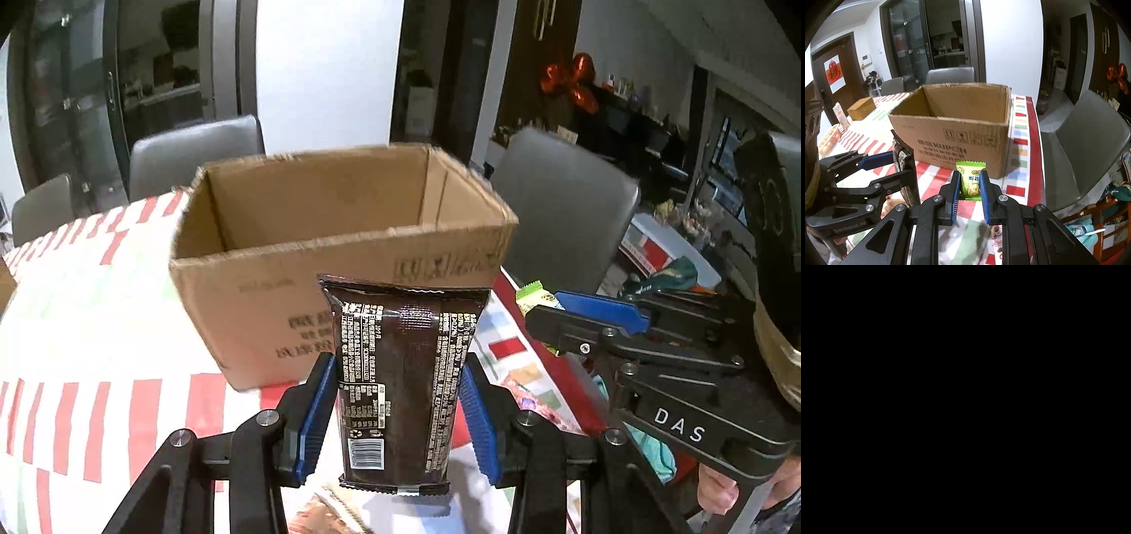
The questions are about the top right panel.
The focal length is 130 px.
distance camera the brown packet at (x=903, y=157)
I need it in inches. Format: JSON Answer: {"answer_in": 4.6}
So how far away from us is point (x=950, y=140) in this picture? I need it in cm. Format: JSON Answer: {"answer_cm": 20.2}
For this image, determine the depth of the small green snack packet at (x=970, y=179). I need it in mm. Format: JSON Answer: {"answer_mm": 113}
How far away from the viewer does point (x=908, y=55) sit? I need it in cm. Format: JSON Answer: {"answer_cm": 139.4}
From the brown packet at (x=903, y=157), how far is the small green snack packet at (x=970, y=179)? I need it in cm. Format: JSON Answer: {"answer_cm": 7.3}
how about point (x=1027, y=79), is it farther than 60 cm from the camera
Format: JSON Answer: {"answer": true}
